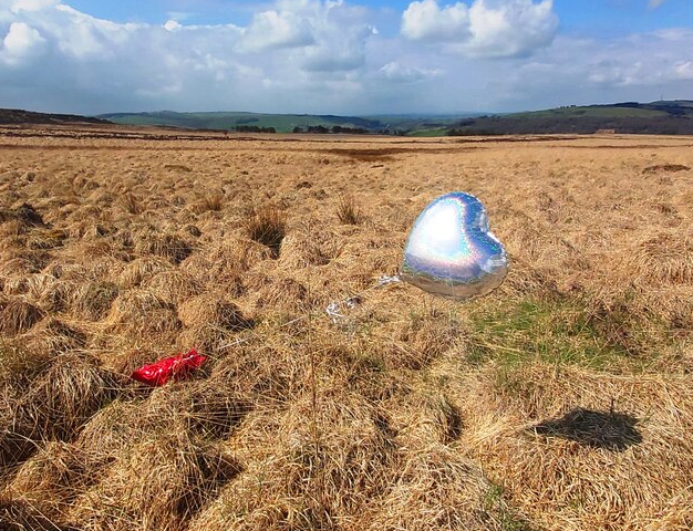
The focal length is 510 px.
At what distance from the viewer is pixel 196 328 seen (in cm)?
513

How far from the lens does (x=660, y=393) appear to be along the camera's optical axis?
13.0 ft

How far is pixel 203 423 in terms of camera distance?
3.85m

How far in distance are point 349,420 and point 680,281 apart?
17.2ft

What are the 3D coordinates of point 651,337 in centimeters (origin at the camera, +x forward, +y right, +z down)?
(512, 307, 73)

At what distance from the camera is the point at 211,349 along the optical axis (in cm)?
487

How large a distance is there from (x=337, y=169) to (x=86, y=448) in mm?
21859

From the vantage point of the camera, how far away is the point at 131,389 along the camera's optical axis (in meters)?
4.19

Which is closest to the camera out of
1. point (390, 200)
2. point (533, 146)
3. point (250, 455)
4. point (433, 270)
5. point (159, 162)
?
point (433, 270)

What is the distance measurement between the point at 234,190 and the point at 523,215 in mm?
8502

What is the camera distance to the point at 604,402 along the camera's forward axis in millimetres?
4002

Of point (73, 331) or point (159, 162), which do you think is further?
point (159, 162)

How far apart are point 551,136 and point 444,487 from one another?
75.0m

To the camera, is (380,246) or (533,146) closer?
(380,246)

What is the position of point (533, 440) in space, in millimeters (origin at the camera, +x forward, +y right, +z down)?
(3547, 1301, 1223)

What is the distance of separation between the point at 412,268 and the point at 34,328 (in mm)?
4117

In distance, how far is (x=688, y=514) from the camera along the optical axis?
2948 millimetres

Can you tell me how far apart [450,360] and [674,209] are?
9026 millimetres

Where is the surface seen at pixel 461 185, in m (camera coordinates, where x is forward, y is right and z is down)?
(17.00, 3.83, -2.69)

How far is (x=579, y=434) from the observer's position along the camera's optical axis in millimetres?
3608

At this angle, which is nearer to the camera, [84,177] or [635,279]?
[635,279]

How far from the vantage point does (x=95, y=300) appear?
600 cm

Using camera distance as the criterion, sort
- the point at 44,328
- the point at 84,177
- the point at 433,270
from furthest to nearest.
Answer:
1. the point at 84,177
2. the point at 44,328
3. the point at 433,270
